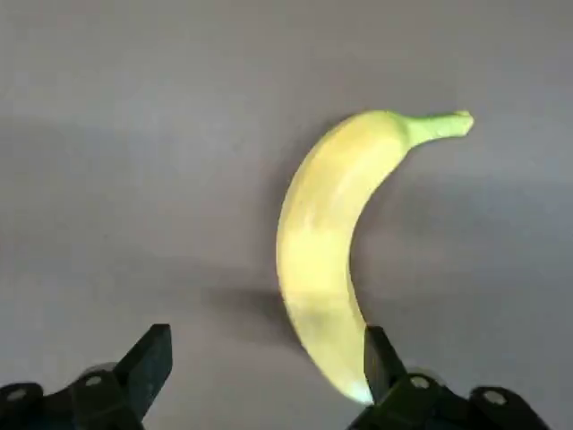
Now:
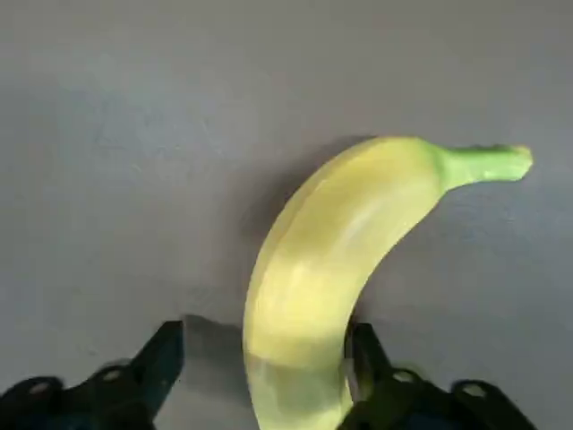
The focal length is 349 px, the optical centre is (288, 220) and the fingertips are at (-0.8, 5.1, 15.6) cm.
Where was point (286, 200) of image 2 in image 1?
[293, 175]
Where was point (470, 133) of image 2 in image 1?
[426, 100]
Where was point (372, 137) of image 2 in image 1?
[350, 115]
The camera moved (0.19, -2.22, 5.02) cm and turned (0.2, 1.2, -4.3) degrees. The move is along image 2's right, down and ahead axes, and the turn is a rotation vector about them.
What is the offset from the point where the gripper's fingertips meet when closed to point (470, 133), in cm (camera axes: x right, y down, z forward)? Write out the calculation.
Same point in image 1: (426, 100)
Lens distortion: small
With the camera's turn undone = (426, 100) rotated by (-0.2, -1.2, 4.3) degrees = (426, 113)
Shift in x = 426 - 470 = -44 px
Pixels from centre = 426 - 288 = 138 px
Depth = (focal length × move right - pixels from centre × move ahead) / shift = (349 × 0.19 - 138 × 5.02) / (-44) = (66.31 - 692.76) / (-44) = -626.45 / (-44) = 14.2 cm
Right of the camera = (x - centre x) × depth / focal length = (470 - 288) × 14.2 / 349 = 7.4 cm
Down from the camera = (y - centre y) × depth / focal length = (133 - 220) × 14.2 / 349 = -3.5 cm
Offset = (right, down, depth) - fingertips = (7.4, -3.5, 14.2) - (-0.8, 5.1, 15.6) = (8.2, -8.6, -1.4) cm
Between the fingers? no
